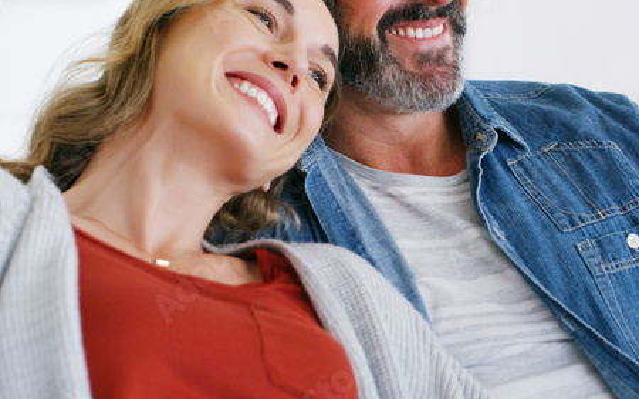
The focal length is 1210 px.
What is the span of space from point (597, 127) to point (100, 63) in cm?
62

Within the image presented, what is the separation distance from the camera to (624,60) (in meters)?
3.75

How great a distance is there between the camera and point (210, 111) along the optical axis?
1.21 meters

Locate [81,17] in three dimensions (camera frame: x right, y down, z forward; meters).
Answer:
(-0.76, -0.58, 3.93)

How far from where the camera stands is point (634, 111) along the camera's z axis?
1554 millimetres

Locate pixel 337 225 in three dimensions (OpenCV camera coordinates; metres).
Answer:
(0.02, 0.03, 1.39)

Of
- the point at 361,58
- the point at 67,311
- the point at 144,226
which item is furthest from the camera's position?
the point at 361,58

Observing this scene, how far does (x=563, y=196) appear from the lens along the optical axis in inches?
57.4

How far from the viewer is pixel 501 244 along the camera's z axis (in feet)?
4.58

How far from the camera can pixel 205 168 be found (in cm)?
124

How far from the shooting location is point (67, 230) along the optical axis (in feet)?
3.59

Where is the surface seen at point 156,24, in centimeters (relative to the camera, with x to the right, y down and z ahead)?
(-18, -19, 131)

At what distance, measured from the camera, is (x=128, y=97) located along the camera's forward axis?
4.27 feet

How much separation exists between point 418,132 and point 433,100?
6cm

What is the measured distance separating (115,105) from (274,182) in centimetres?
22

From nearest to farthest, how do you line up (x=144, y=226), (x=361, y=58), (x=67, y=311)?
(x=67, y=311)
(x=144, y=226)
(x=361, y=58)

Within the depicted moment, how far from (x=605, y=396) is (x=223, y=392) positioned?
52 cm

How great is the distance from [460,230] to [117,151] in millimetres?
424

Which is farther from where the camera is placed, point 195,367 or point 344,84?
point 344,84

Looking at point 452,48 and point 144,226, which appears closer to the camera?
point 144,226

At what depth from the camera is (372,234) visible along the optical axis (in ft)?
4.53

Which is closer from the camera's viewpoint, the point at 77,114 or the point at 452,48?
the point at 77,114

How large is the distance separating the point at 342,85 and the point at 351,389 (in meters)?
0.56
